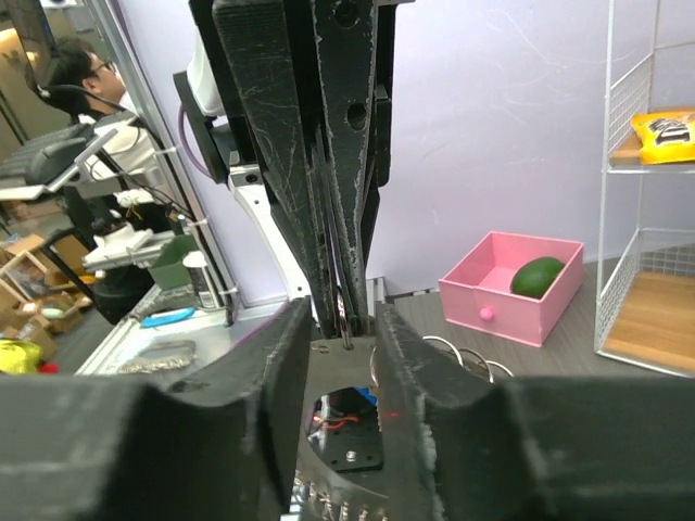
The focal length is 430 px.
Question: How far off is the surface at (228, 193) from whoever took this picture?
Answer: Estimated at 74.6 centimeters.

Question: Length of the straight line joining the surface at (267, 287) and the surface at (72, 365)?
Answer: Best guess: 221.5 centimeters.

Question: Which is nearer to us in this shot, the surface at (588, 191) or the surface at (72, 365)?
Answer: The surface at (588, 191), I think.

Question: Tell me by how much the surface at (326, 71) is farther from the camera than the surface at (171, 447).
Answer: The gap is 9.9 centimeters.

